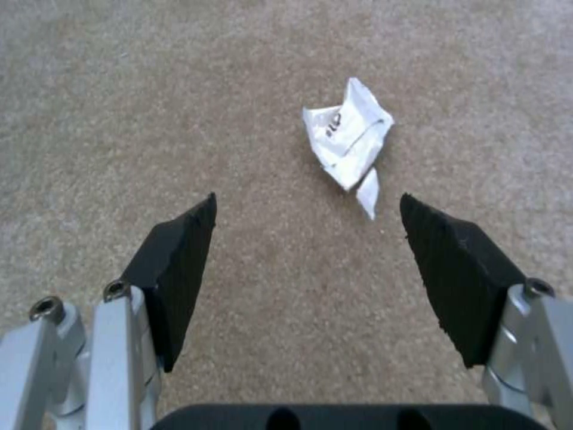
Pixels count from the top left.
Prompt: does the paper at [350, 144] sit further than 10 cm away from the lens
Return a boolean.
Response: true

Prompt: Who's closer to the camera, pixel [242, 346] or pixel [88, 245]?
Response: pixel [242, 346]

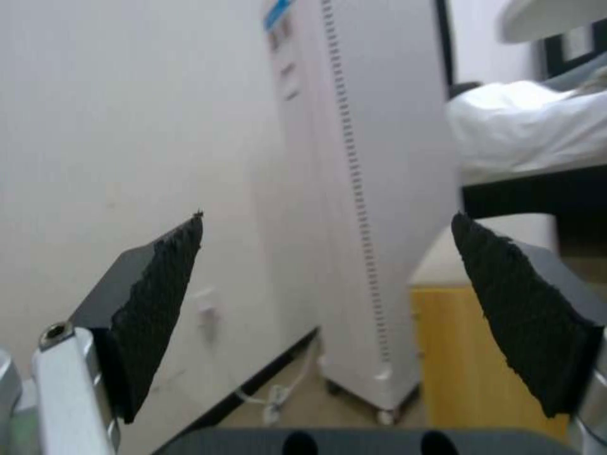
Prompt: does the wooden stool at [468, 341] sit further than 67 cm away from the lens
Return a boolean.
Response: false

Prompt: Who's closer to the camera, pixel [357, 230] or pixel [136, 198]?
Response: pixel [357, 230]

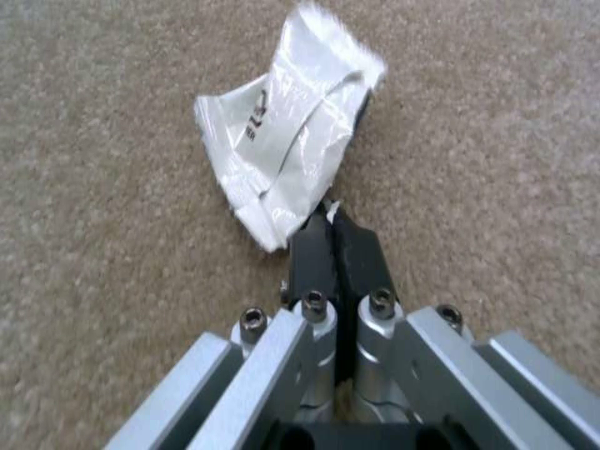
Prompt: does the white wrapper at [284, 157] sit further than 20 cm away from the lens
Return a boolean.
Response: false

